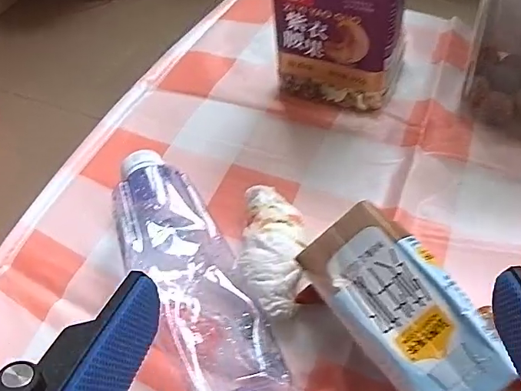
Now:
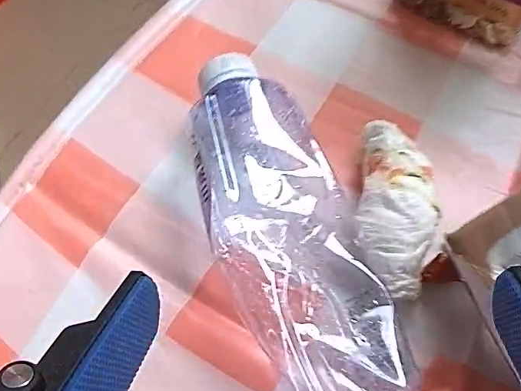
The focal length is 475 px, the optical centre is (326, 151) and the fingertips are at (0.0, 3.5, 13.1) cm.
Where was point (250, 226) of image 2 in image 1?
[157, 273]
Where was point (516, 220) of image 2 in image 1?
[346, 236]
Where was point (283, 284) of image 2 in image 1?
[186, 315]
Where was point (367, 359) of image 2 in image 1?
[259, 368]
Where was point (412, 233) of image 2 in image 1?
[278, 264]
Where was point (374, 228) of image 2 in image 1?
[249, 263]
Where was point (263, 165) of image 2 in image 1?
[159, 224]
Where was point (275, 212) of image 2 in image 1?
[172, 258]
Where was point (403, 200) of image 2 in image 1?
[270, 240]
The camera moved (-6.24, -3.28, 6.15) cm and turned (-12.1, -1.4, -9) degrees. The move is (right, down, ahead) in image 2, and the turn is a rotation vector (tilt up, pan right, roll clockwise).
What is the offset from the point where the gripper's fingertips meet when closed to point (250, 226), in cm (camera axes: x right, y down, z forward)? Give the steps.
In image 1: (157, 273)
Lens distortion: too large to triangulate
Depth by eye ≈ 18.5 cm
Right of the camera = (x − centre x) × depth ÷ focal length = (250 − 326) × 18.5 ÷ 475 = -3.0 cm
Down from the camera = (y − centre y) × depth ÷ focal length = (226 − 151) × 18.5 ÷ 475 = 2.9 cm
From the fingertips = (right, down, depth) − fingertips = (-3.0, 2.9, 18.5) − (0.0, 3.5, 13.1) = (-3.0, -0.6, 5.4) cm
Between the fingers? no
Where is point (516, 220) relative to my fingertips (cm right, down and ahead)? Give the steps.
In image 1: (346, 236)
Lens distortion: too large to triangulate
Depth by eye ≈ 17.5 cm
Right of the camera ≈ 7.5 cm
Down from the camera ≈ 2.7 cm
From the fingertips = (right, down, depth) − fingertips = (7.5, 2.7, 17.5) − (0.0, 3.5, 13.1) = (7.5, -0.8, 4.4) cm
Between the fingers? no
